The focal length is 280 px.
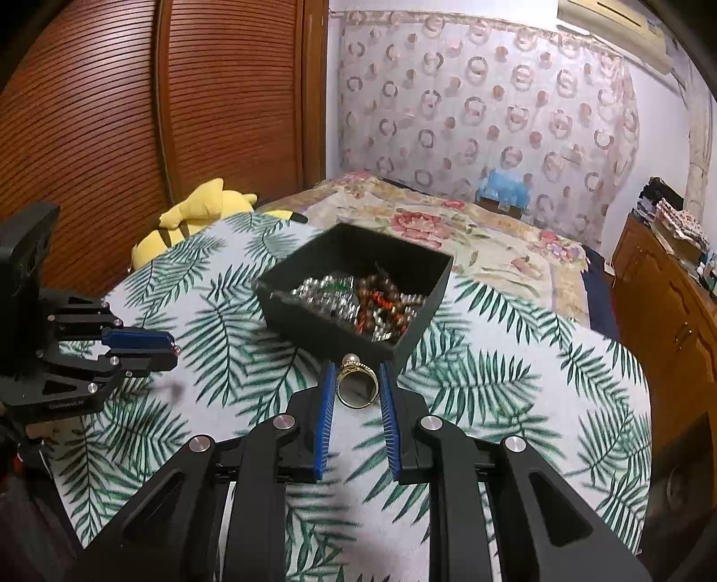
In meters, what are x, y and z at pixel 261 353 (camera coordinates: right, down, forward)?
(-0.084, 0.045, 0.231)

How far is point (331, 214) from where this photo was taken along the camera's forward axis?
3.583ft

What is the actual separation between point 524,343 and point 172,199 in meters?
1.08

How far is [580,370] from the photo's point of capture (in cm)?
20.5

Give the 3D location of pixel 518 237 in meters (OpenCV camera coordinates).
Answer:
(0.717, -0.290, 1.059)

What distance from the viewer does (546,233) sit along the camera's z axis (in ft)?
3.61

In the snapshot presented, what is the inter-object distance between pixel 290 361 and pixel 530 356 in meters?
0.22

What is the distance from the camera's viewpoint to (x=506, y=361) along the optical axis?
0.22 metres

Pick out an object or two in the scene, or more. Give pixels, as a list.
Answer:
- gold ring (355, 386)

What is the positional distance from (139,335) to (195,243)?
0.891 feet

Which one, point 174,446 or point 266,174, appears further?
point 266,174

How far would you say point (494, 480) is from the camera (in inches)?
2.37

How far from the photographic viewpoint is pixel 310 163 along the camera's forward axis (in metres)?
1.36

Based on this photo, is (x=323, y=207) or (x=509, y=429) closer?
(x=509, y=429)

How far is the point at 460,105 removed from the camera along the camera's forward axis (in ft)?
4.81

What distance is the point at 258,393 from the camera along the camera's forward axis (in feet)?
0.66

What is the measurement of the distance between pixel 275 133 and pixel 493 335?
126.4 cm

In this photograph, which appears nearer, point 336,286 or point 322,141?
point 336,286
